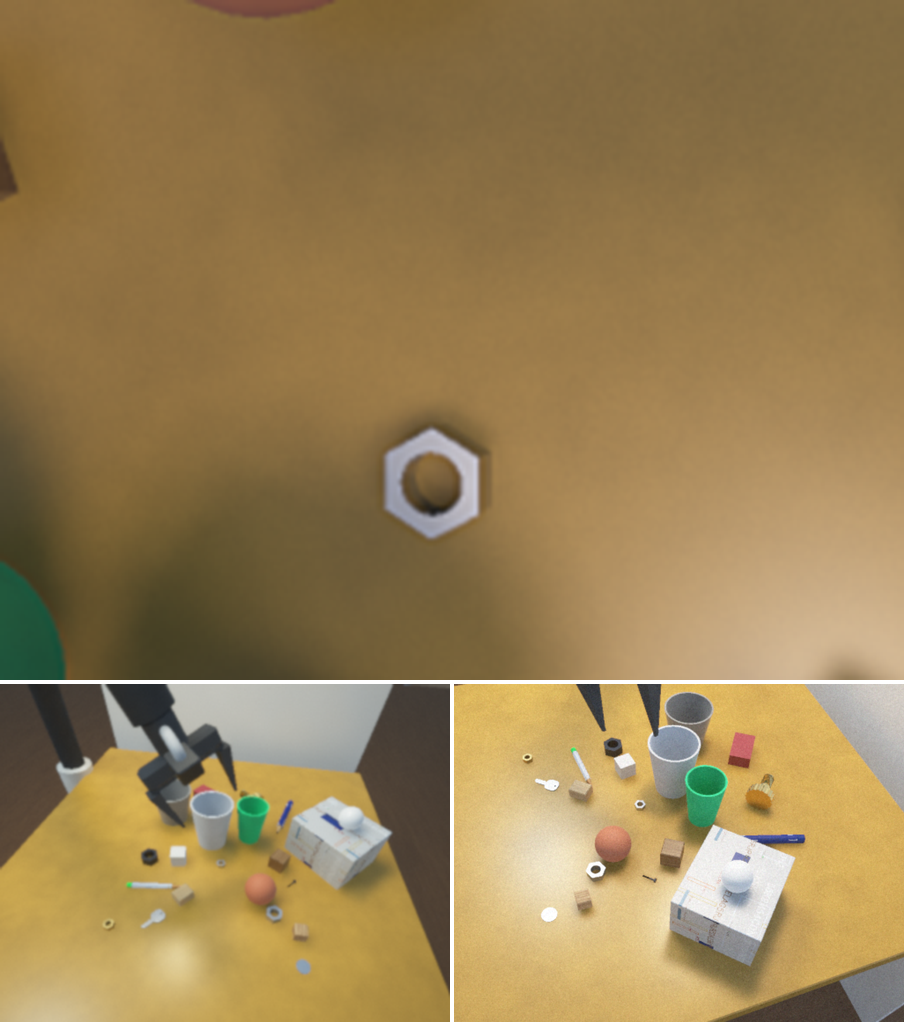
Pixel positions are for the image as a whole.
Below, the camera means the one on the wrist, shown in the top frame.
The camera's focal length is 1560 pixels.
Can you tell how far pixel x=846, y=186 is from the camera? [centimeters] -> That's 24.7 centimeters.
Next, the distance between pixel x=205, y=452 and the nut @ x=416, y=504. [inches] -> Straight line: 1.7 inches.
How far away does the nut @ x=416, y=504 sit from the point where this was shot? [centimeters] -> It's 26.3 centimeters away.
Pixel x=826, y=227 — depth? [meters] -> I'd say 0.248 meters.
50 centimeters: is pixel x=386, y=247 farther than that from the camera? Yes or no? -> no
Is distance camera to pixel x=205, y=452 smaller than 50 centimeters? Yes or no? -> yes
